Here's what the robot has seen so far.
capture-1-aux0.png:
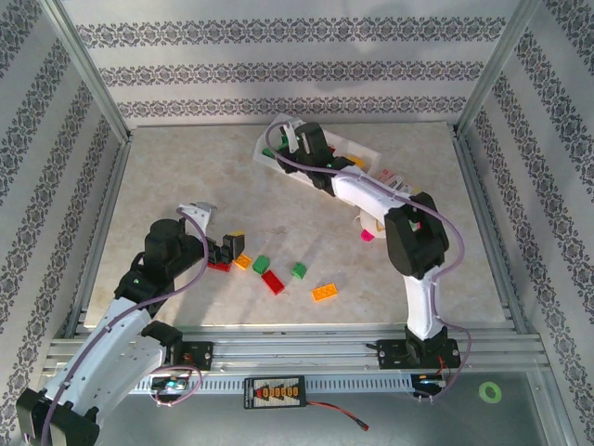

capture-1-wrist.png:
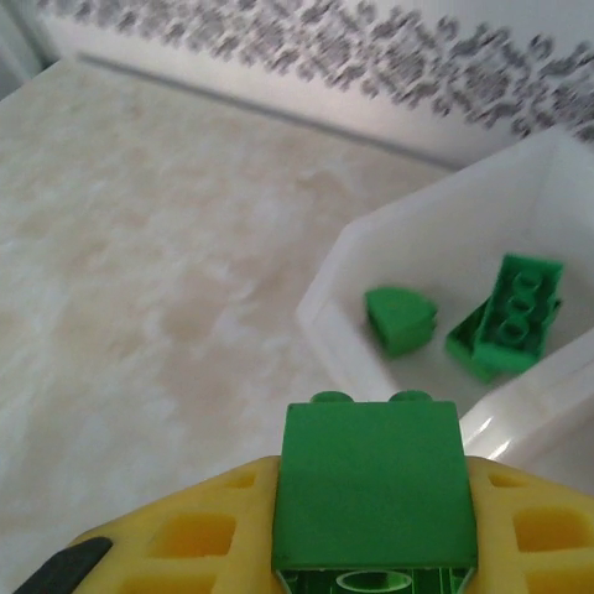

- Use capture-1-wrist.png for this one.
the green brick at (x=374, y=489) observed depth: 7.7 centimeters
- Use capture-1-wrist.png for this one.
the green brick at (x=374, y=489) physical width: 3.0 centimeters
